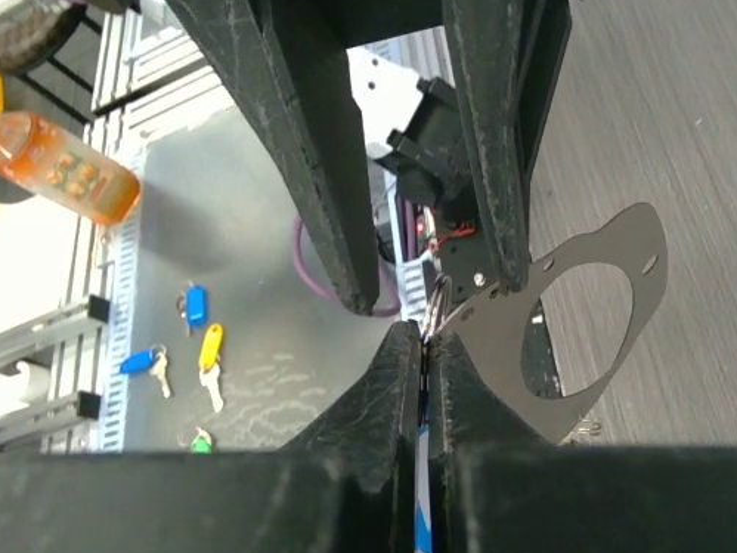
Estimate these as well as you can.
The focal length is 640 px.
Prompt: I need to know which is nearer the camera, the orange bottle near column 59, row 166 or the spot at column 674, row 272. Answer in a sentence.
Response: Weighing the orange bottle near column 59, row 166 against the spot at column 674, row 272 for camera distance, the nearer is the spot at column 674, row 272.

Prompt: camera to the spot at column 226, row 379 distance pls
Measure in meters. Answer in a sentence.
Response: The distance between the lens and the spot at column 226, row 379 is 0.664 m.

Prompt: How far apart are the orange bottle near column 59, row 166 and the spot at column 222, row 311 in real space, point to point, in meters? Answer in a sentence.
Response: Measured in 3D, the distance from the orange bottle near column 59, row 166 to the spot at column 222, row 311 is 0.247 m.

